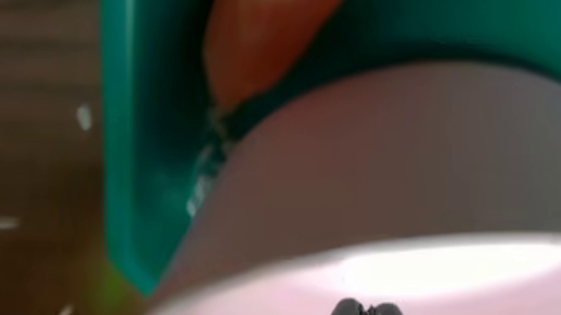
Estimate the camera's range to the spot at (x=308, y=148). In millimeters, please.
83 mm.
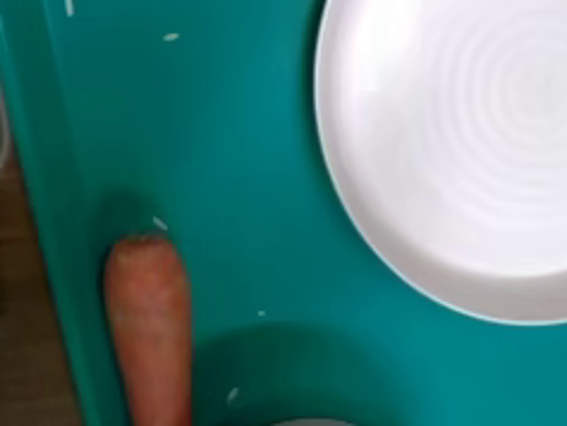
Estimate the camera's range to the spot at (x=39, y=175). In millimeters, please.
290 mm.
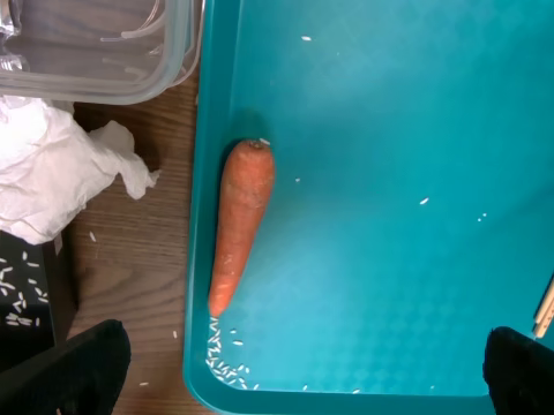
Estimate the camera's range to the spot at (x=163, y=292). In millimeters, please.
275 mm.
